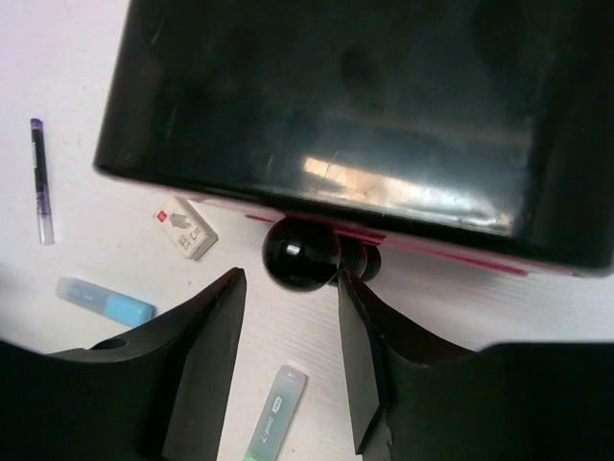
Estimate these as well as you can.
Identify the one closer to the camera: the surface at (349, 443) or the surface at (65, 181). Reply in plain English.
When the surface at (349, 443) and the surface at (65, 181) are compared by distance to the camera, the closer is the surface at (349, 443).
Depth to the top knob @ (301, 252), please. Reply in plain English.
From the viewpoint of this photo, the top knob @ (301, 252) is 14.0 cm away.
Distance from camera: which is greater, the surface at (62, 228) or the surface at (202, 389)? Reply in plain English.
Checking the surface at (62, 228) against the surface at (202, 389), the farther from the camera turns out to be the surface at (62, 228).
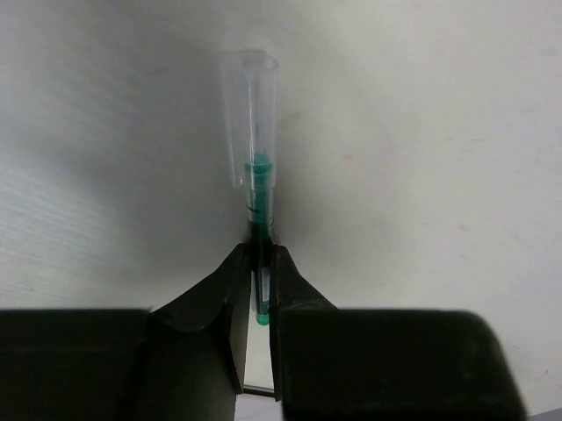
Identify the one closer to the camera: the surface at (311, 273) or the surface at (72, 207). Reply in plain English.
When the surface at (311, 273) and the surface at (72, 207) are compared by distance to the camera, the closer is the surface at (72, 207).
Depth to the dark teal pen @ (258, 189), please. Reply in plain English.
From the viewpoint of this photo, the dark teal pen @ (258, 189) is 12.6 cm away.
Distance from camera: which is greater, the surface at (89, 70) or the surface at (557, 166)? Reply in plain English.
Checking the surface at (89, 70) against the surface at (557, 166), the farther from the camera turns out to be the surface at (557, 166).
